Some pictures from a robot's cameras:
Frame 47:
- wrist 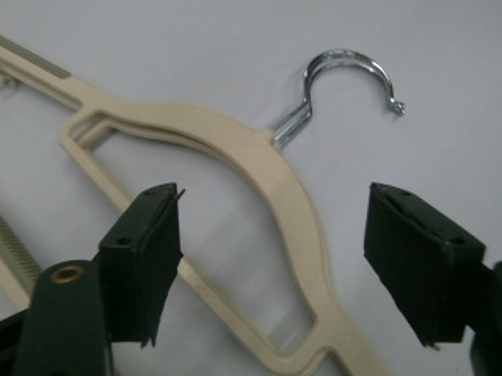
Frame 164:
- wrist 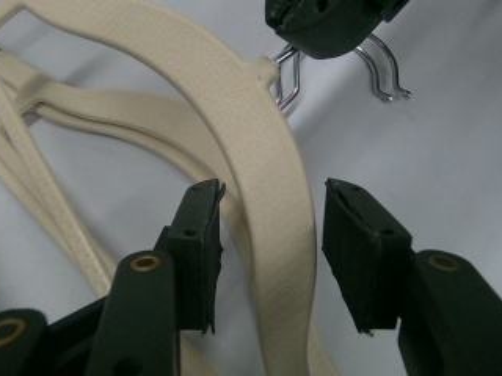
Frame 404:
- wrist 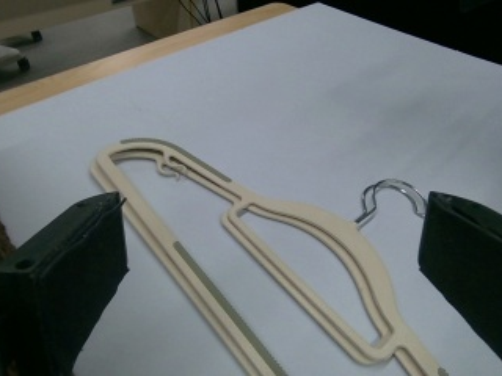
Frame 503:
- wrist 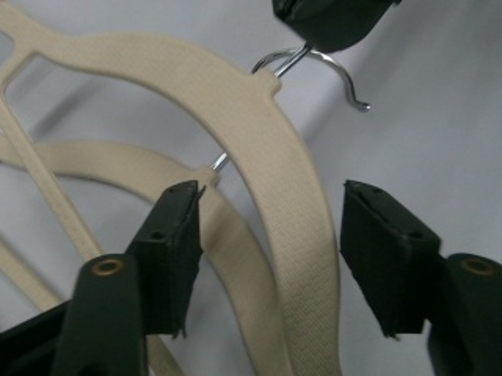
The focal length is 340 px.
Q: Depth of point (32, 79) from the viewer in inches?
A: 5.8
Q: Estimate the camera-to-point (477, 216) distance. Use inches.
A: 5.3
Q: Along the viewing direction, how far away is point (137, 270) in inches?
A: 2.5
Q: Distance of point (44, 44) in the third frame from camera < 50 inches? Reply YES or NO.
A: NO
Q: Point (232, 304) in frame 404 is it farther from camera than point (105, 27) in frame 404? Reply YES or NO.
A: NO
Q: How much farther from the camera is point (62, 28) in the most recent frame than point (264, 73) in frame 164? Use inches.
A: 2.5
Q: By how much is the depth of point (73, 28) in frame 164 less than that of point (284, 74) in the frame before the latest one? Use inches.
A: 14.7
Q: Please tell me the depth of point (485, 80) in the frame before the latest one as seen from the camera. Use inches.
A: 18.2
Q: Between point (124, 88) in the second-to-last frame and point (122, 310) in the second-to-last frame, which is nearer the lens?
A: point (122, 310) in the second-to-last frame
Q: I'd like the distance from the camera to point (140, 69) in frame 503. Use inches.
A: 4.0
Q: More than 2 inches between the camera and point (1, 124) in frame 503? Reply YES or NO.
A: YES
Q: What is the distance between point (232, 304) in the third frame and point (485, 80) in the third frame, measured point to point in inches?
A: 17.9
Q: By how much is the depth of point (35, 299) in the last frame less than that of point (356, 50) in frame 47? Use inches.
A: 3.7
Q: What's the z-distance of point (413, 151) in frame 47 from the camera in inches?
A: 7.1
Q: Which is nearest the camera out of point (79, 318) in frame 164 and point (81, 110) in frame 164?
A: point (79, 318) in frame 164
